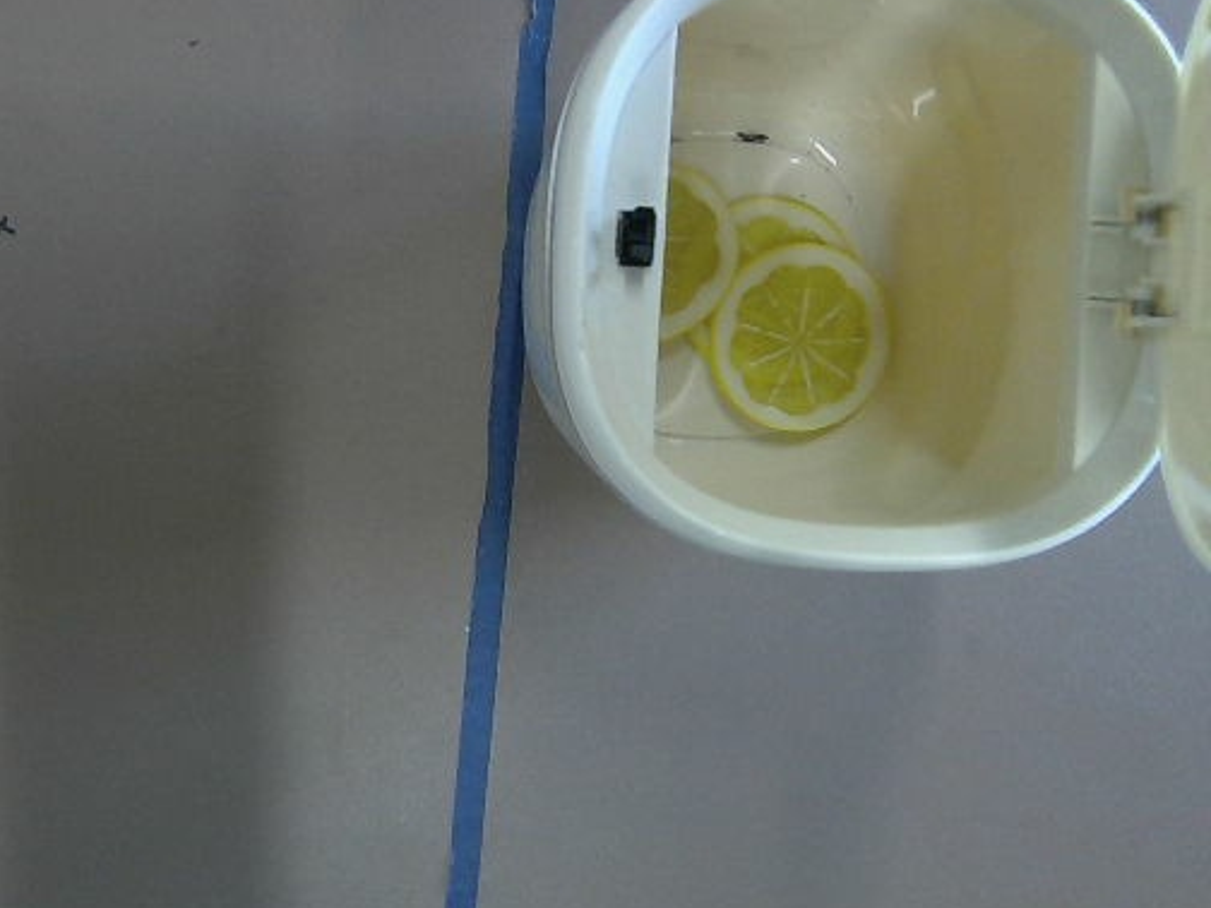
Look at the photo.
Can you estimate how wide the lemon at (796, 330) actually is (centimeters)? 5.7
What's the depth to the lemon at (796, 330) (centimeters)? 35.7
